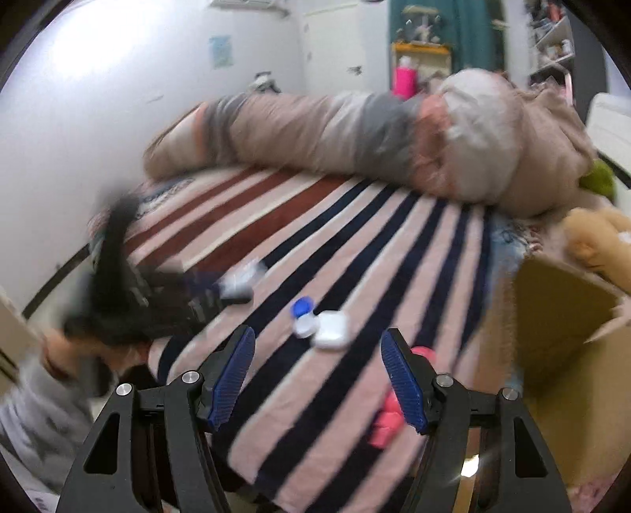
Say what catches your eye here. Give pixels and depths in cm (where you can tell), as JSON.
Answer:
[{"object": "open cardboard box", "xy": [564, 315]}, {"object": "tan plush toy", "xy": [599, 240]}, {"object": "rolled quilt", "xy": [375, 133], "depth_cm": 51.8}, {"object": "pink bottle", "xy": [389, 410], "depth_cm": 21.3}, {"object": "white earbud case", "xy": [333, 329], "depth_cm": 29.2}]

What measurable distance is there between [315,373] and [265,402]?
0.226 ft

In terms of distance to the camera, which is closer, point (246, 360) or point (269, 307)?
point (246, 360)

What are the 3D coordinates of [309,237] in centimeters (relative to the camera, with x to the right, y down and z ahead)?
(-1.1, -6.1, 46.3)

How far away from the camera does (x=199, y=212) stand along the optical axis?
570mm

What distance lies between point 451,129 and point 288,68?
314.0 centimetres

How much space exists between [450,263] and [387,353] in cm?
34.7

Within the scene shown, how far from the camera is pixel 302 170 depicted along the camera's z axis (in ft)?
2.336

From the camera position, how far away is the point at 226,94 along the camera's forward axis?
1991mm

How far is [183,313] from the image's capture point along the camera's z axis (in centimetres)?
15.0

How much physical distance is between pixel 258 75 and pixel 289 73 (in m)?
0.758

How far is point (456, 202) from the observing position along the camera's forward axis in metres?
0.539

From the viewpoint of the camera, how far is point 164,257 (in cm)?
44.9

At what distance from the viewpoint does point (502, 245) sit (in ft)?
1.334

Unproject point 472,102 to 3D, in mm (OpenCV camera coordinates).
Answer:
(342, -362, 348)

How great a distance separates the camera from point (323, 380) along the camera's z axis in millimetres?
261

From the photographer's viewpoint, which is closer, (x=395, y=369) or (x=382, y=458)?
(x=395, y=369)

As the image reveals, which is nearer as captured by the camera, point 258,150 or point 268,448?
point 268,448
